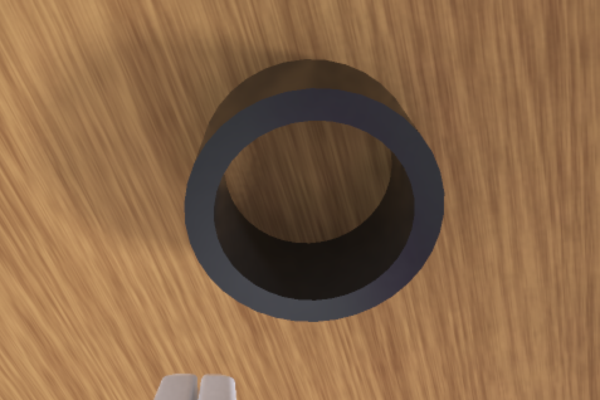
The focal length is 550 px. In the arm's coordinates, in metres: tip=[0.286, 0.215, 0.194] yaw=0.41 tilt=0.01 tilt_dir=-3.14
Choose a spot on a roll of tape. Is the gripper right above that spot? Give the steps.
Roll of tape: at (336, 262)
Where the gripper would land: (247, 115)
Gap right in the picture ~ 0.042 m
Gap up in the picture ~ -0.060 m
Picture right, in the arm's axes = (cos(yaw), sin(yaw)) = (cos(0.41), sin(0.41)) = (0.917, 0.399)
Picture up, in the arm's axes = (-sin(yaw), cos(yaw)) = (-0.399, 0.917)
Move = gap right * picture right + gap up * picture up = 0.042 * (0.917, 0.399) + (-0.060) * (-0.399, 0.917) = (0.062, -0.038) m
Goal = tip + move = (0.286, 0.215) + (0.062, -0.038) = (0.348, 0.177) m
Length of the move = sqrt(0.062**2 + (-0.038)**2) = 0.073 m
Lined up (within 0.02 m)? 0.073 >= 0.02, so no
